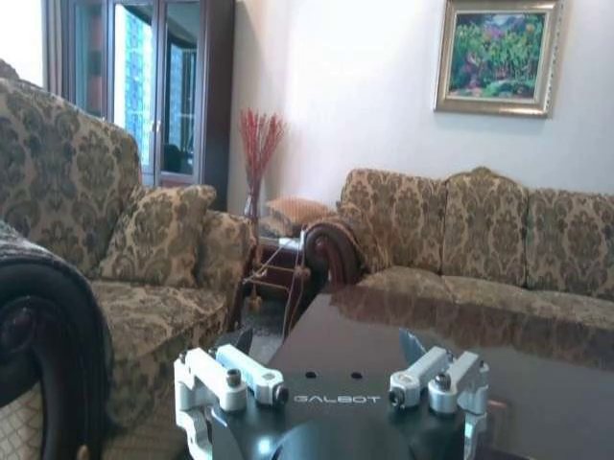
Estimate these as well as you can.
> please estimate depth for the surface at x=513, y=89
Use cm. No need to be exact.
It's roughly 238 centimetres from the lens.
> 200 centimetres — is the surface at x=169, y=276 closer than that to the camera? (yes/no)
yes
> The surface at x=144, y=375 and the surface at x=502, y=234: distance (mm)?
Roughly 2230 millimetres.
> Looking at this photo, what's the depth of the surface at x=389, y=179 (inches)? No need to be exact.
The surface at x=389, y=179 sits about 93 inches away.
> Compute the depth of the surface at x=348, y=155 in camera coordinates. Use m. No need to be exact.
2.72 metres from the camera.
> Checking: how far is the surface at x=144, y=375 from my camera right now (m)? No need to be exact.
It's about 0.85 metres away.
